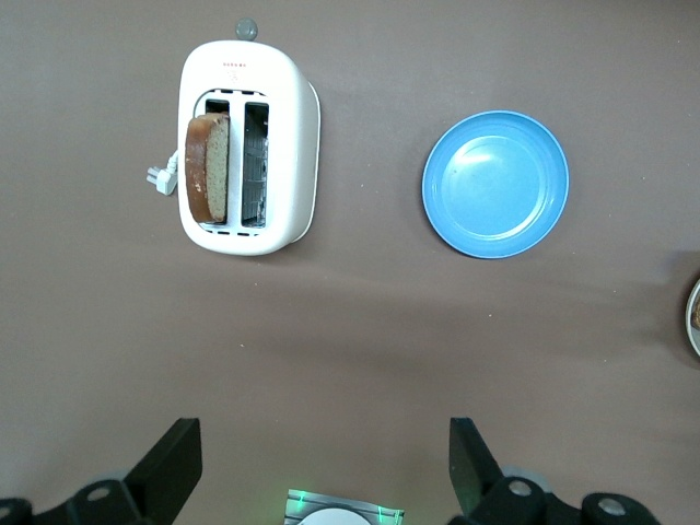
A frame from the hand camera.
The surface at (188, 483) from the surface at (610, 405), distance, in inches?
27.4 in
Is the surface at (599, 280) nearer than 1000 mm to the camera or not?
yes
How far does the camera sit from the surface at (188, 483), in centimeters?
14.1 cm
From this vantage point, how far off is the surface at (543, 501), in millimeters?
99 mm
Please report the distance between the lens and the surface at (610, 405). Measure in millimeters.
649 mm
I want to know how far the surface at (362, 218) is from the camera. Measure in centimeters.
61.1 cm
